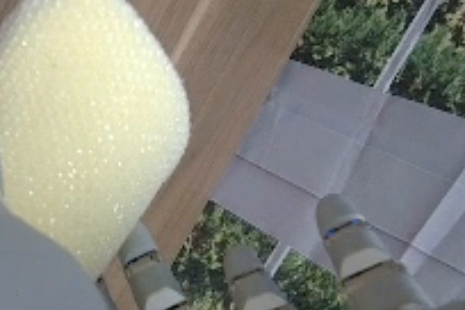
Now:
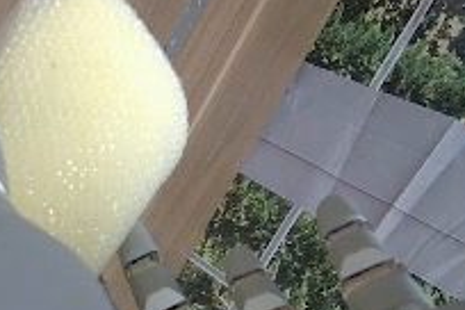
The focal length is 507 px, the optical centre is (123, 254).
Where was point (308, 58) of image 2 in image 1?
[295, 54]
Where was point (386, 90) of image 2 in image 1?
[396, 91]
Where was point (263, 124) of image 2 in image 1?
[238, 138]
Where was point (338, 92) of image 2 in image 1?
[334, 96]
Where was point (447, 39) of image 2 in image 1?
out of view
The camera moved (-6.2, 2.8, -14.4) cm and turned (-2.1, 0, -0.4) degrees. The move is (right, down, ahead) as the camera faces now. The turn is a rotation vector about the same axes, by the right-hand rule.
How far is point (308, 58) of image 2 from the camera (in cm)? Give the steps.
Match in image 1: (295, 54)
Lens distortion: small, but non-square pixels can throw off triangulation
Depth ≈ 64.1 cm
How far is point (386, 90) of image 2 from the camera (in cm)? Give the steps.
Match in image 1: (396, 91)
Lens distortion: small, but non-square pixels can throw off triangulation
Depth ≈ 58.6 cm
